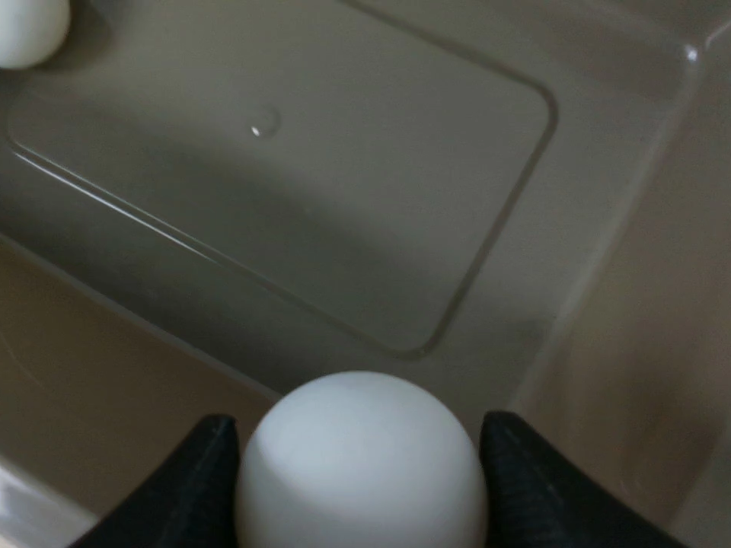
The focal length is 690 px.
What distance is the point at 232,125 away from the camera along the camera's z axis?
237 mm

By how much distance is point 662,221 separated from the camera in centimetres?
20.2

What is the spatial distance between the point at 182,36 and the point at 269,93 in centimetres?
3.9

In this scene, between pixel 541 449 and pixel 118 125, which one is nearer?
pixel 541 449

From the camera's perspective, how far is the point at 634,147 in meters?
0.223

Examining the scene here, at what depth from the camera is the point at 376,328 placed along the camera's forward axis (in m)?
0.224

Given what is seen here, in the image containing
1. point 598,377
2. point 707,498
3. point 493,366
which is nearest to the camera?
point 707,498

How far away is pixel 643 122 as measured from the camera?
0.223 meters

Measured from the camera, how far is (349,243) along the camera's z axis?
22.8 centimetres

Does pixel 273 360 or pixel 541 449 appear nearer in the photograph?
pixel 541 449

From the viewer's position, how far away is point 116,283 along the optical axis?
23.4 centimetres

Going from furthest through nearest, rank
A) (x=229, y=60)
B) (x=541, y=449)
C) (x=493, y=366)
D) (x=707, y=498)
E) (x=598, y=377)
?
1. (x=229, y=60)
2. (x=493, y=366)
3. (x=598, y=377)
4. (x=707, y=498)
5. (x=541, y=449)

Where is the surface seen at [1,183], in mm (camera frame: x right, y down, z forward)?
(-130, -32, 242)

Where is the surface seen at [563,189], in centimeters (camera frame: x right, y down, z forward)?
(6.3, -2.7, 22.4)

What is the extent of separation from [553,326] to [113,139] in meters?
0.162

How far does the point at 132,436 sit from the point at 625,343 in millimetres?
131

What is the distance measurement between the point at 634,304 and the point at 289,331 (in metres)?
0.105

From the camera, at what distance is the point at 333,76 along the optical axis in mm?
236

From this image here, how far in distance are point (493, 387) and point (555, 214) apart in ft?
0.192

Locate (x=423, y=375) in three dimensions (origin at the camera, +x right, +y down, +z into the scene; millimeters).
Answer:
(19, 33, 221)

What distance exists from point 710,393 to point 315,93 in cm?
15.4

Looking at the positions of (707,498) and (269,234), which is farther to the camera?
(269,234)

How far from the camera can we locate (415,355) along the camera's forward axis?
0.222 m
